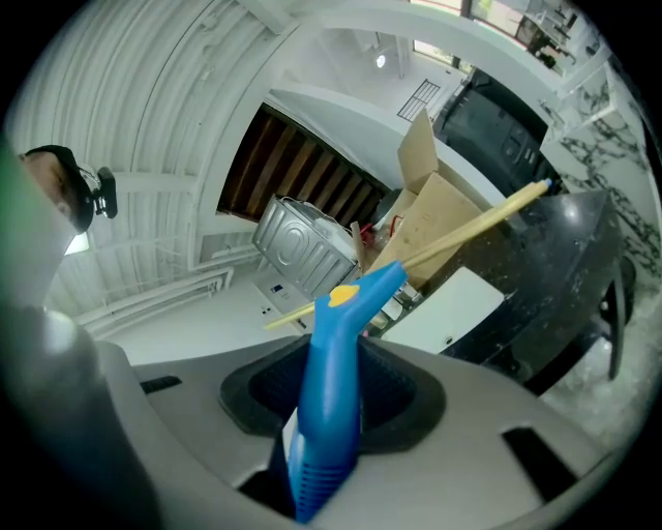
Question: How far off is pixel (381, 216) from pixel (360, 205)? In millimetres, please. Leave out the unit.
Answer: 1111

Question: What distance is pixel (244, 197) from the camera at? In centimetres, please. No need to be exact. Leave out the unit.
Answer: 165

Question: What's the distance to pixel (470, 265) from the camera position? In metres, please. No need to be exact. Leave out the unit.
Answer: 0.40

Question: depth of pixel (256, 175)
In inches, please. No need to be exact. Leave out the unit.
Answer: 61

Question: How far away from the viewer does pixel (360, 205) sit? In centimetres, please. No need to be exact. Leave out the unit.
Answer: 240

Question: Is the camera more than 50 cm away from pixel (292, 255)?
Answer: Yep

